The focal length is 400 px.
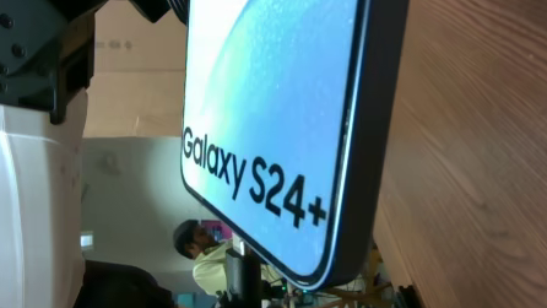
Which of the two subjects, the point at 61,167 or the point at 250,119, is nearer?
the point at 250,119

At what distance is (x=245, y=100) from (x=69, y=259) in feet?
0.86

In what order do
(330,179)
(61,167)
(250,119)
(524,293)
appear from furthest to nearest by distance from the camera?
(524,293)
(61,167)
(250,119)
(330,179)

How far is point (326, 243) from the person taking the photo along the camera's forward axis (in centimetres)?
6.0

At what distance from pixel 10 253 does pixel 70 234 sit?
0.04 metres

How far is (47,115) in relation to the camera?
0.716 feet

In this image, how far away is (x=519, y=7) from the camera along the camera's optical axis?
35.0 cm

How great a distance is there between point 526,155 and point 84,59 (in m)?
0.34

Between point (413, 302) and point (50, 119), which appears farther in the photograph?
point (413, 302)

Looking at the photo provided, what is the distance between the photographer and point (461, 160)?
42.8cm

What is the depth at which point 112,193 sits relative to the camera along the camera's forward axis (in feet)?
13.76

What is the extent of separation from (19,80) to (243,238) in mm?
187

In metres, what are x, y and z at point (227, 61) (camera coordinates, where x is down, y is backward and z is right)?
(-0.021, -0.091, -0.011)

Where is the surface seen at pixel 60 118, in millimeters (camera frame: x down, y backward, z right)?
(-20, -223, -121)

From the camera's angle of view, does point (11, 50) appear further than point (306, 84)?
Yes

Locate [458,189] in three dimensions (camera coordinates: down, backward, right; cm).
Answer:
(3.9, -43.4, 19.9)

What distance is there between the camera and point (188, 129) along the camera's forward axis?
0.376ft

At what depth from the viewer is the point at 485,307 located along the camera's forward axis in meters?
0.38

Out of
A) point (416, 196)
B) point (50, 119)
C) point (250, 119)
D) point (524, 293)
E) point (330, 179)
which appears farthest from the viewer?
point (416, 196)

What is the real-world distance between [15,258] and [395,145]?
499mm

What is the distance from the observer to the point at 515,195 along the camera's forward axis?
0.35m

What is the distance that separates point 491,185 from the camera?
0.38 meters
